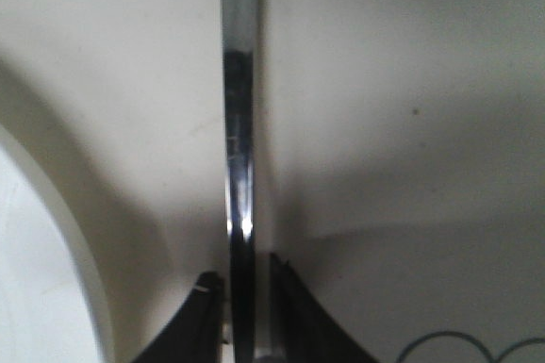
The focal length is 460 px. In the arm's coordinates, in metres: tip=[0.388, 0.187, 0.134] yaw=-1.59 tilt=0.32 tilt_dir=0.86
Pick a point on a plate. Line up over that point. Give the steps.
Plate: pixel (26, 340)
Where the gripper would land: (258, 295)
Offset right in the picture ≈ -0.073 m
Offset up in the picture ≈ -0.020 m
Picture right, in the arm's axes = (cos(yaw), sin(yaw)) = (cos(-1.59), sin(-1.59)) = (-0.019, -1.000)
Picture up, in the arm's axes = (-sin(yaw), cos(yaw)) = (1.000, -0.019)
Move = offset right · picture right + offset up · picture up = -0.073 · (-0.019, -1.000) + (-0.020) · (1.000, -0.019) = (-0.019, 0.073) m
Goal = tip + move = (0.388, 0.187) + (-0.019, 0.073) = (0.369, 0.260) m
Distance to move = √((-0.019)² + 0.073²) = 0.075 m
Lined up to begin with (within 0.02 m)? 0.075 ≥ 0.02, so no
